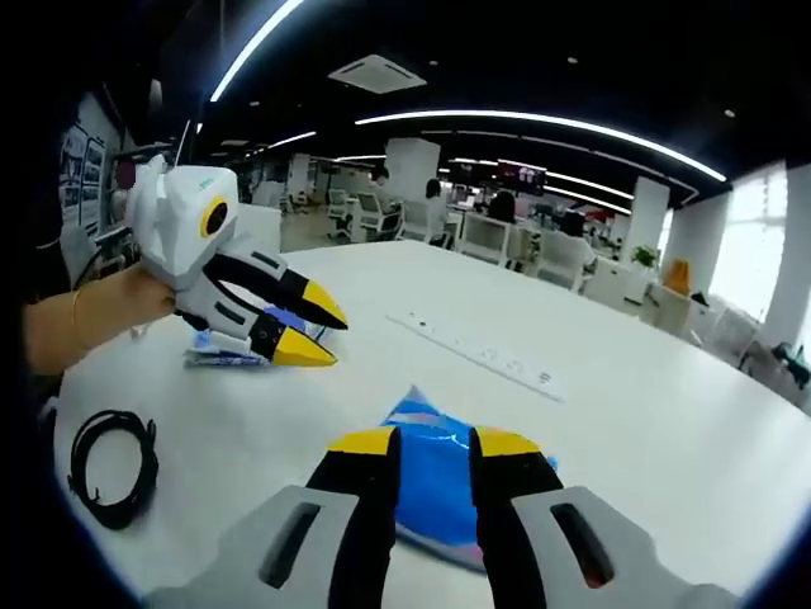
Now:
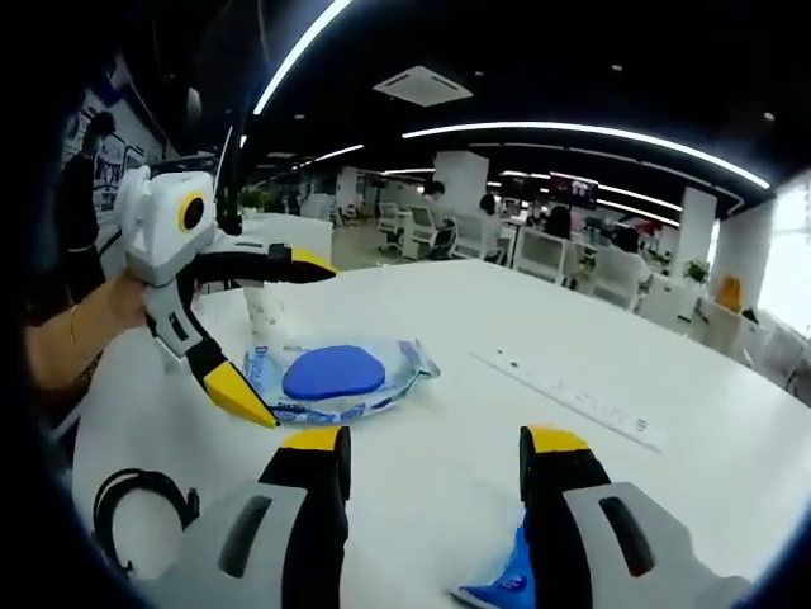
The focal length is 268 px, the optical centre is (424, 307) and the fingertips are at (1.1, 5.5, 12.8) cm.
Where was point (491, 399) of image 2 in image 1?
[395, 349]
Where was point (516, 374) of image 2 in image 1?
[421, 331]
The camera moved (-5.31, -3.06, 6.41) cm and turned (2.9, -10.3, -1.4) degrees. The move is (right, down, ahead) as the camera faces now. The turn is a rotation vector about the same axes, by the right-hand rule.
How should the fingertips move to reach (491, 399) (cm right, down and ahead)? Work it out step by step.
Same point in image 1: (395, 349)
Lens distortion: too large to triangulate
Depth by eye ≈ 28.5 cm
Right of the camera ≈ 7.5 cm
Down from the camera ≈ 10.3 cm
Offset = (right, down, depth) - fingertips = (7.5, 10.3, 28.5) - (1.1, 5.5, 12.8) = (6.4, 4.8, 15.7) cm
Between the fingers? no
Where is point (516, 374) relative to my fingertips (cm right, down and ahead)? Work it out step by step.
Same point in image 1: (421, 331)
Lens distortion: too large to triangulate
Depth by eye ≈ 33.5 cm
Right of the camera ≈ 12.2 cm
Down from the camera ≈ 9.0 cm
Offset = (right, down, depth) - fingertips = (12.2, 9.0, 33.5) - (1.1, 5.5, 12.8) = (11.1, 3.5, 20.7) cm
Between the fingers? no
